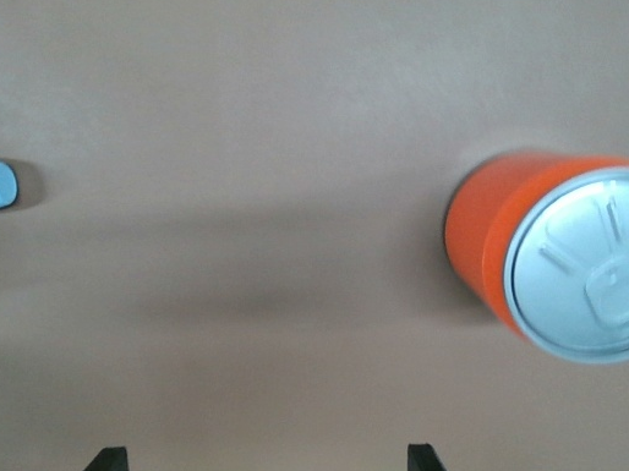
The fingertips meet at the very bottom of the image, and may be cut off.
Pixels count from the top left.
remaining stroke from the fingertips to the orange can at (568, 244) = 22.6 centimetres
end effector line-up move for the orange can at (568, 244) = 23.1 centimetres right, then 6.3 centimetres up
